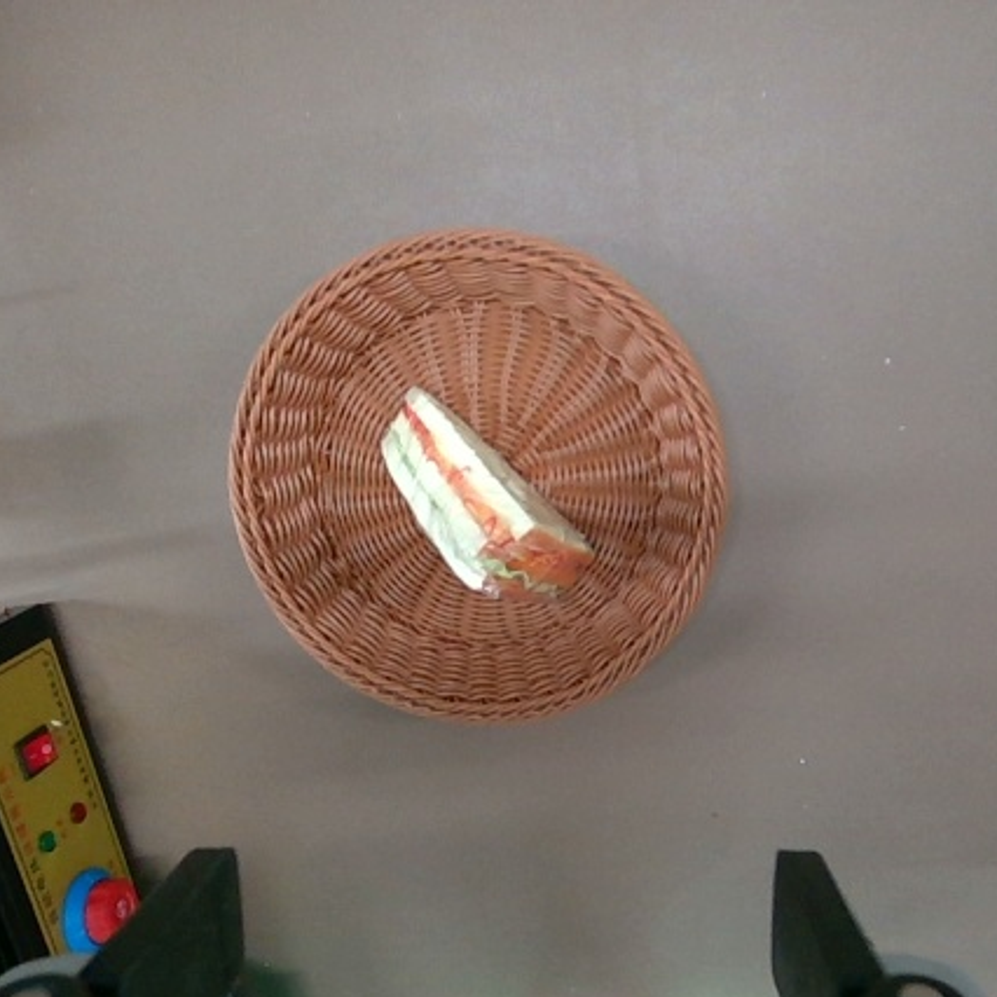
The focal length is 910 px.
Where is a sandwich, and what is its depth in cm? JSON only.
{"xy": [483, 497], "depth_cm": 48.1}
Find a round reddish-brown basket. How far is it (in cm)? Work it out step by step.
Position in the image: (319, 586)
Edges: (230, 476), (726, 476)
Apparent size = 726 − 230 = 496 px
True size ≈ 29.0 cm
Distance = focal length × true size / apparent size = 910 × 29.0 / 496 = 53.2 cm
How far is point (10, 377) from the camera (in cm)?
57.5
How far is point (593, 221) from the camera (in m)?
0.54
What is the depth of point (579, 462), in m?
0.57
